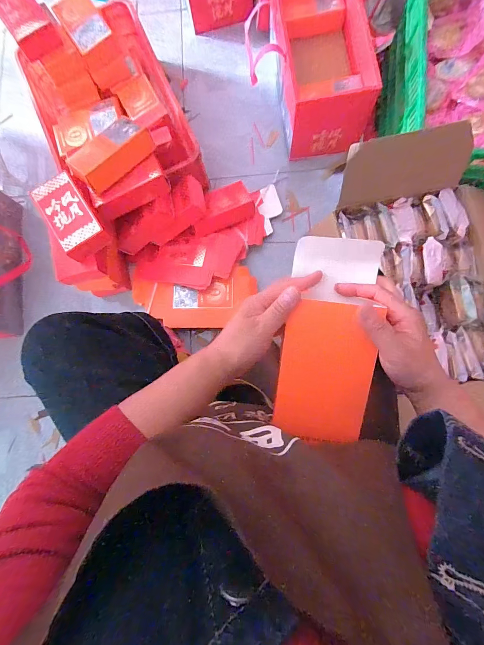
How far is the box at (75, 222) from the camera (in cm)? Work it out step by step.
Opposite edges: (46, 181), (94, 254)
Physical size ≈ 19.0 cm
Apparent size = sqrt((94 - 46)^2 + (254 - 181)^2) = 87 px
Focal length ≈ 310 px
Depth = focal length * physical size / apparent size = 310 * 19.0 / 87 = 67.7 cm
